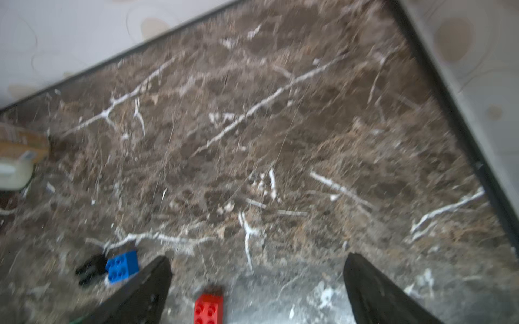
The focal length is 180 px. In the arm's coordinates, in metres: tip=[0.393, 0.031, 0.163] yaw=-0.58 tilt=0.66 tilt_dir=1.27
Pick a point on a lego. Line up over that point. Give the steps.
Lego: at (209, 304)
Where the gripper would land: (284, 221)
Gap right in the picture ≈ -0.095 m
Gap up in the picture ≈ -0.096 m
Picture right, in the arm's axes = (cos(yaw), sin(yaw)) = (cos(-0.58), sin(-0.58)) = (0.836, -0.548)
Picture up, in the arm's axes = (-sin(yaw), cos(yaw)) = (0.548, 0.836)
Move = gap right × picture right + gap up × picture up = -0.095 × (0.836, -0.548) + (-0.096) × (0.548, 0.836) = (-0.132, -0.028) m
Target = tip + move = (0.393, 0.031) + (-0.132, -0.028) = (0.261, 0.003) m
Distance to move = √((-0.132)² + (-0.028)²) = 0.135 m
Lined up before the move (within 0.02 m)? 0.135 ≥ 0.02, so no
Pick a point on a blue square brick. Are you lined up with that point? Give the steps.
Blue square brick: at (123, 265)
Where the gripper would land: (284, 221)
Gap right in the picture ≈ -0.230 m
Gap up in the picture ≈ -0.062 m
Picture right, in the arm's axes = (cos(yaw), sin(yaw)) = (cos(-0.58), sin(-0.58)) = (0.836, -0.548)
Picture up, in the arm's axes = (-sin(yaw), cos(yaw)) = (0.548, 0.836)
Move = gap right × picture right + gap up × picture up = -0.230 × (0.836, -0.548) + (-0.062) × (0.548, 0.836) = (-0.226, 0.074) m
Target = tip + move = (0.393, 0.031) + (-0.226, 0.074) = (0.167, 0.105) m
Distance to move = √((-0.226)² + 0.074²) = 0.238 m
Lined up (within 0.02 m)? 0.238 ≥ 0.02, so no
